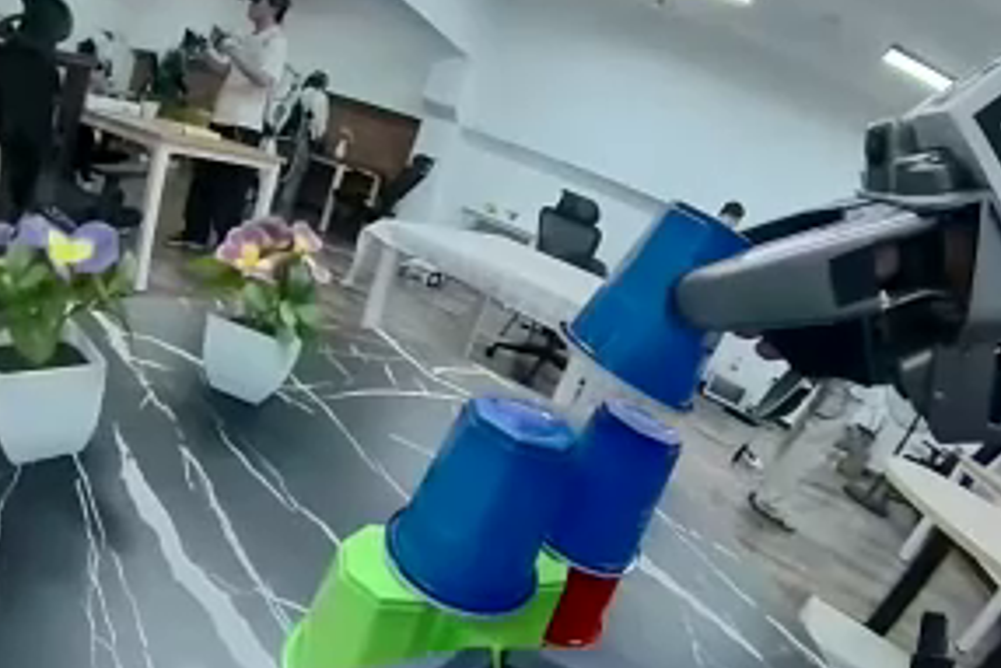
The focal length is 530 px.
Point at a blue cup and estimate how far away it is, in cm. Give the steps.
Position in the image: (470, 533)
Edges: (422, 486), (549, 524)
Size in pixels = √((549 - 422)² + (524 - 486)²) = 133 px
Actual size ≈ 5.4 cm
Distance from the camera = focal length × actual size / size in pixels = 530 × 5.4 / 133 = 21.5 cm
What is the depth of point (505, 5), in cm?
425.6
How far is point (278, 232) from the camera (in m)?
0.41
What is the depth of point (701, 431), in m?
3.60
